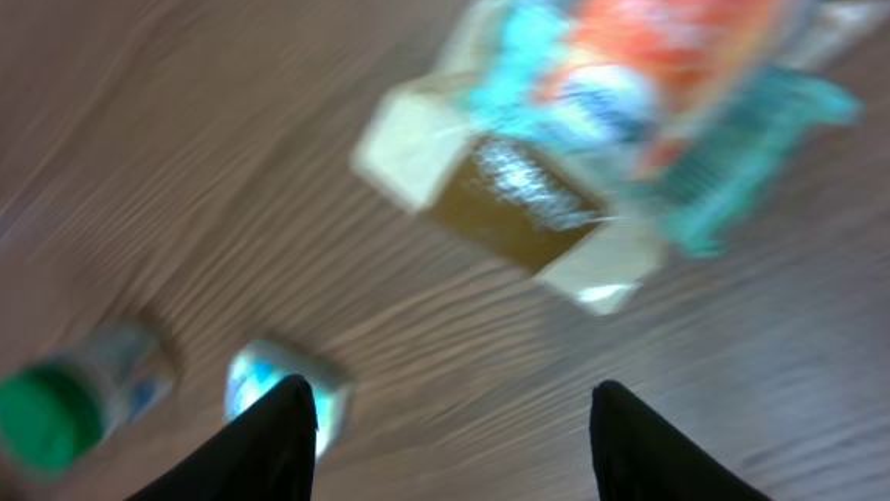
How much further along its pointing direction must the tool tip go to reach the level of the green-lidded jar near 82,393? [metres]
approx. 0.160 metres

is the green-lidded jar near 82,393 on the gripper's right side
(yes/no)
no

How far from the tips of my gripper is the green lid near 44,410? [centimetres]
approx. 33.2 centimetres

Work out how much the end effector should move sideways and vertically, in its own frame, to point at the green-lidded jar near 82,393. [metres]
0.235 metres to the left, 0.153 metres down

